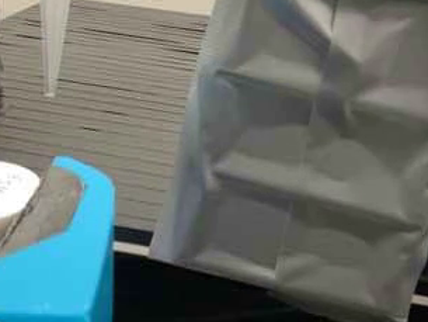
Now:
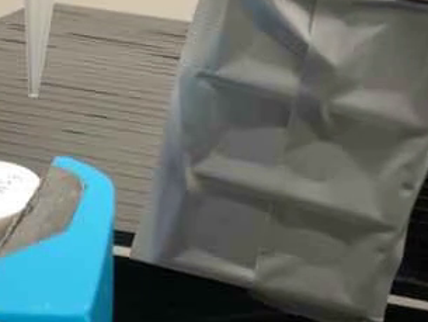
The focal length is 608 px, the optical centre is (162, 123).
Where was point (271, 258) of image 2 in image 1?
[292, 258]
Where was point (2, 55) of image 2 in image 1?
[17, 51]
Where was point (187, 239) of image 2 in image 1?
[207, 239]
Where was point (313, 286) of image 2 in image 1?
[335, 286]
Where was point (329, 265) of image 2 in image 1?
[351, 265]
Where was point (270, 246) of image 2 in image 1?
[290, 246]
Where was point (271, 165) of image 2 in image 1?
[292, 164]
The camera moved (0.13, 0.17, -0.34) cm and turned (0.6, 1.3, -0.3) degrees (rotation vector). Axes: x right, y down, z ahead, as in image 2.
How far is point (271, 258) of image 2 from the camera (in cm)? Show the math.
In image 1: (292, 258)
Lens distortion: small
Corrected for the turn = (292, 258) rotated by (-0.6, -1.3, 0.3) degrees = (277, 265)
Shift in y = 265 - 258 = 7 px, too small to triangulate
Depth ≈ 21.9 cm
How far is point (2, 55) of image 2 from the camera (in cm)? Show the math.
In image 1: (17, 51)
Lens distortion: small
Corrected for the turn = (17, 51) rotated by (-0.6, -1.3, 0.3) degrees = (3, 56)
Shift in x = 3 - 2 = 1 px, too small to triangulate
Depth ≈ 48.0 cm
